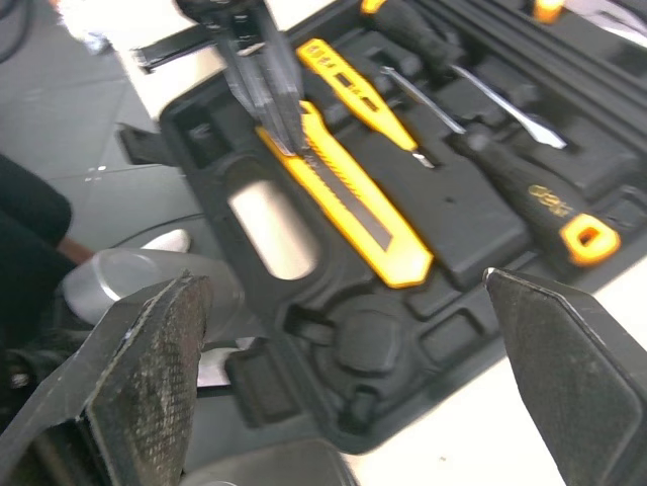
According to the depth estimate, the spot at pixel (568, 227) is 16.9 centimetres from the camera.
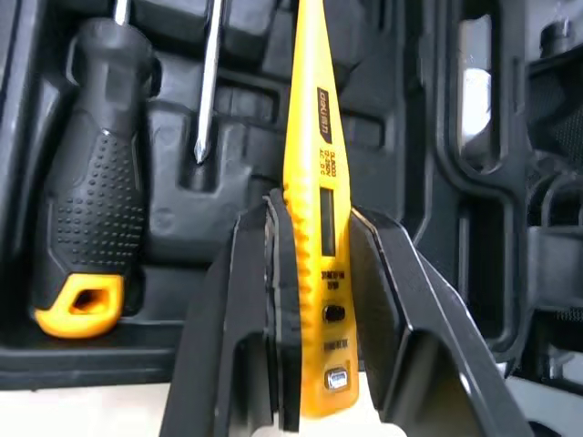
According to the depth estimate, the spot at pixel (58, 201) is 9.2 centimetres from the camera.
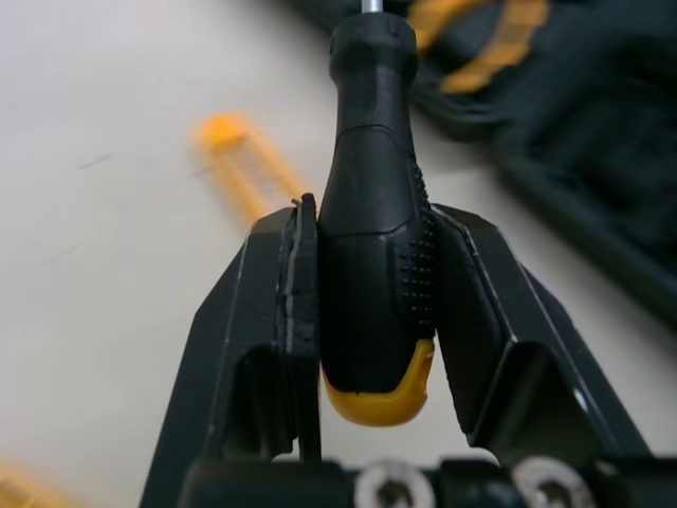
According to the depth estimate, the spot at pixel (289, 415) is 6.4 centimetres from the camera.
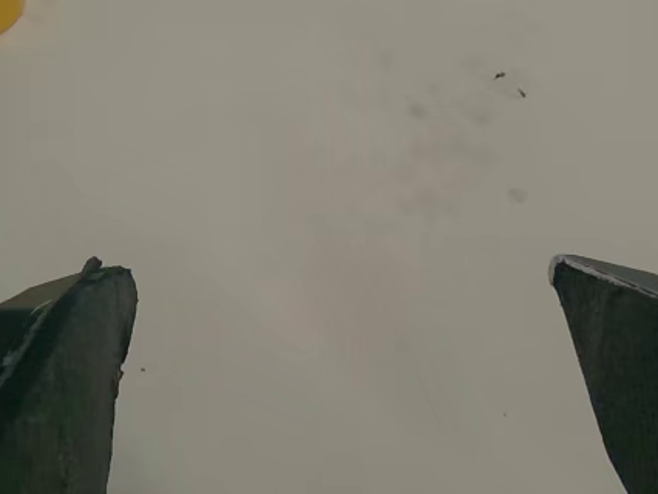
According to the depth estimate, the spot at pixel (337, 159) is 22.6 centimetres from the camera.
